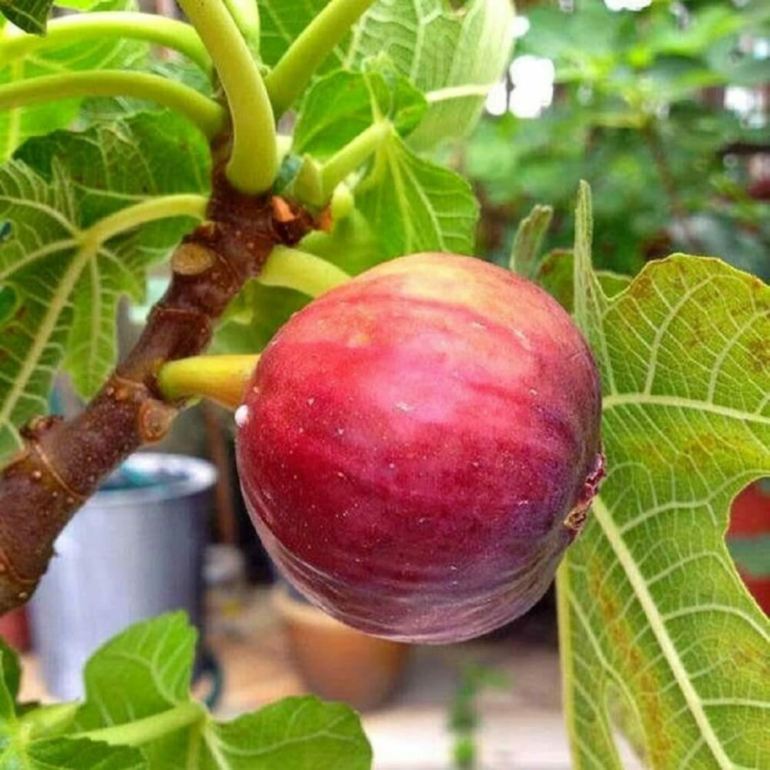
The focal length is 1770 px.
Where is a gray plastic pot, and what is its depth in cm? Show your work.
Location: (123, 563)
Edges: (42, 675), (202, 462)
Span in pixels = sqrt((202 - 42)^2 + (675 - 462)^2) = 266 px
True span ≈ 39.1 cm
Distance = focal length * true span / span in pixels = 1770 * 39.1 / 266 = 260.2 cm
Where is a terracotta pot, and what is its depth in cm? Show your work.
Location: (339, 653)
Edges: (272, 600), (391, 692)
Span in pixels = sqrt((391 - 272)^2 + (692 - 600)^2) = 150 px
True span ≈ 23.0 cm
Distance = focal length * true span / span in pixels = 1770 * 23.0 / 150 = 271.4 cm
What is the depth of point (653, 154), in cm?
239.5
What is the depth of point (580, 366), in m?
1.01
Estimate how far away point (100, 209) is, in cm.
118.5
